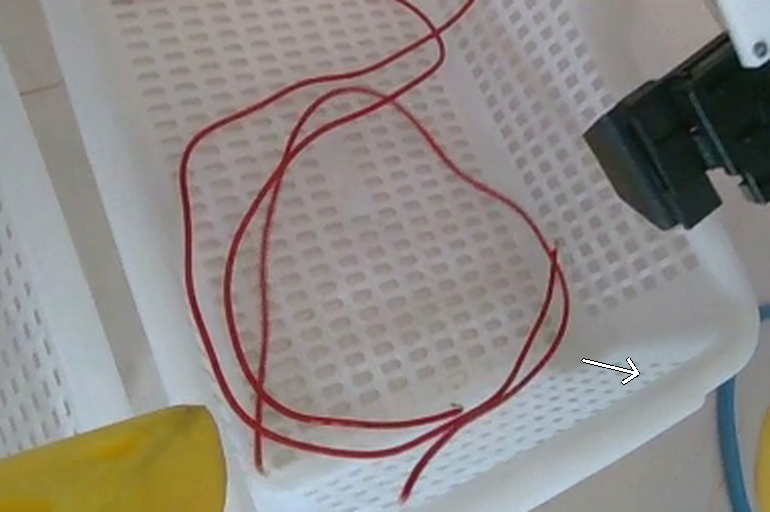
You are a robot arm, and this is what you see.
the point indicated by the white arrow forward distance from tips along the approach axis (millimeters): 216
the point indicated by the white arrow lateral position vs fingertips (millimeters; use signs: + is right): +71
